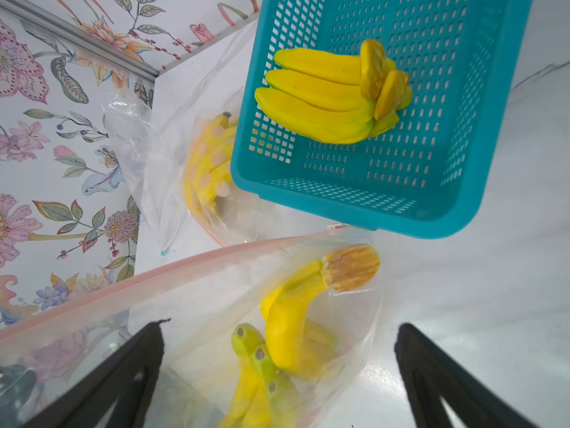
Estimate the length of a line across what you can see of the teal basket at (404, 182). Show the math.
Physical size ≈ 26.1 cm
Edge pixels: (249, 73), (500, 124)
Size in the image = √((500 − 249)² + (124 − 73)²) = 256 px
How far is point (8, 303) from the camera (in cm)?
55.9
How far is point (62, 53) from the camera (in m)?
0.62
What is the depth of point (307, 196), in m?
0.25
